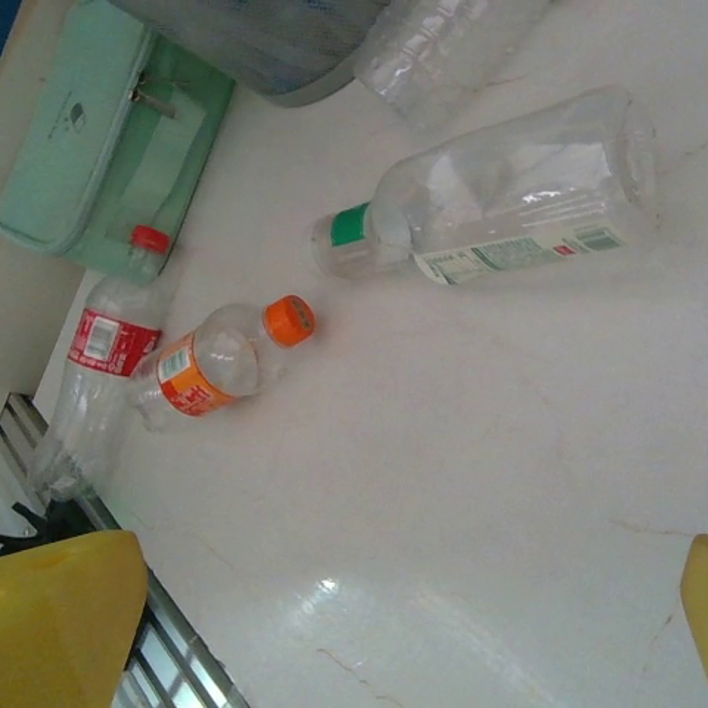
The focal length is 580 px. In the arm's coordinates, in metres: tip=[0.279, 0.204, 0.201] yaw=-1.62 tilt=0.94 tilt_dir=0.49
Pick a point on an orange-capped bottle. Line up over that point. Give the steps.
Orange-capped bottle: pixel (233, 354)
Where the gripper would land: (671, 542)
Gap right in the image ≈ -0.247 m
Gap up in the image ≈ 0.115 m
Image right, in the arm's axes = (cos(yaw), sin(yaw)) = (cos(-1.62), sin(-1.62)) = (-0.049, -0.999)
Image up, in the arm's axes = (-sin(yaw), cos(yaw)) = (0.999, -0.049)
Move = gap right × image right + gap up × image up = -0.247 × (-0.049, -0.999) + 0.115 × (0.999, -0.049) = (0.127, 0.241) m
Goal = tip + move = (0.279, 0.204) + (0.127, 0.241) = (0.406, 0.445) m
Distance to move = √(0.127² + 0.241²) = 0.272 m
Lined up before the move (within 0.02 m)? 0.272 ≥ 0.02, so no
